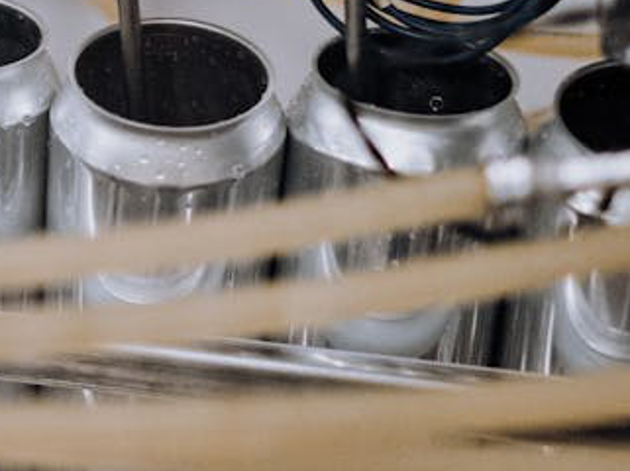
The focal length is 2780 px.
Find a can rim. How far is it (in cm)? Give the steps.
Pixel: (409, 110)
Edges: (311, 75), (517, 101)
Apparent span = √((517 − 311)² + (101 − 75)²) = 208 px
Physical span ≈ 5.8 cm
Depth = focal length × physical span ÷ apparent span = 2780 × 5.8 ÷ 208 = 77.5 cm
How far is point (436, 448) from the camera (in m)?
0.67
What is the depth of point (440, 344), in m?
0.79
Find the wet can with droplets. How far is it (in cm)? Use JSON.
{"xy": [446, 332], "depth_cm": 78.4}
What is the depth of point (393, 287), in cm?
65.9
